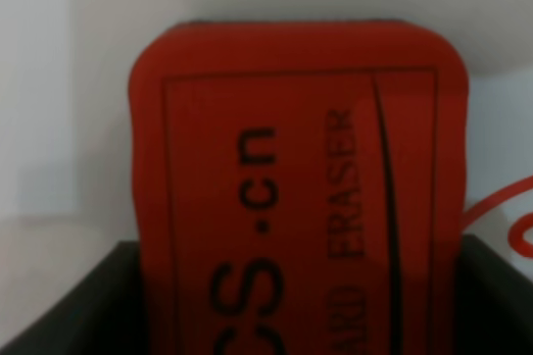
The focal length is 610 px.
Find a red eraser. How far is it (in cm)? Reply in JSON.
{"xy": [300, 145], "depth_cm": 9.8}
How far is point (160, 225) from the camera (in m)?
0.098
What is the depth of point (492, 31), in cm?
12.2
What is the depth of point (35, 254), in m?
0.130
